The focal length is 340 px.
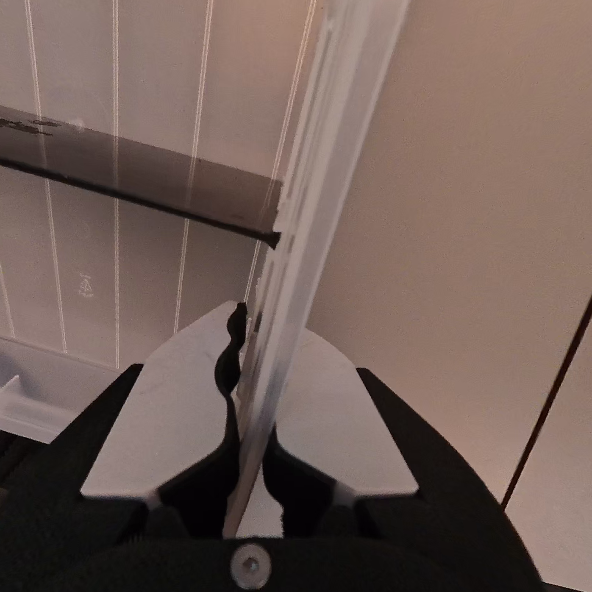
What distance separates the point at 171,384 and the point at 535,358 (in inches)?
6.86

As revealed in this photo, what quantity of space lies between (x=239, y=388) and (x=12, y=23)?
180 mm

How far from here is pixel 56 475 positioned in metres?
0.058

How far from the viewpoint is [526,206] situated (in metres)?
0.149

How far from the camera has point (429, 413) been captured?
0.649 feet

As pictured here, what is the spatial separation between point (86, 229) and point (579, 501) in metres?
0.336

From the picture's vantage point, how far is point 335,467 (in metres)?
0.066

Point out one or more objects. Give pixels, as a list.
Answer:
- dark band (70, 159)

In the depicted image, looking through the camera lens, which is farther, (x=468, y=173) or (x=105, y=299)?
(x=105, y=299)

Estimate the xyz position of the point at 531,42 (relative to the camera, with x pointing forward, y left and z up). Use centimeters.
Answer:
(12.7, -7.2, 7.9)

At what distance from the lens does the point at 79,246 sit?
0.598ft

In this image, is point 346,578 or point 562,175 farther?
point 562,175

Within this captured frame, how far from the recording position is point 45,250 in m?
0.187

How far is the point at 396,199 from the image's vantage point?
153 mm

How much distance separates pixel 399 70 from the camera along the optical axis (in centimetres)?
13.5

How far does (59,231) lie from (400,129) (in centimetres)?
17.7

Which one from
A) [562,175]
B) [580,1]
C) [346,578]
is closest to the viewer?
[346,578]

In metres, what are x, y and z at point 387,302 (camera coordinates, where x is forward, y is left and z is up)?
(0.173, -0.042, -0.005)
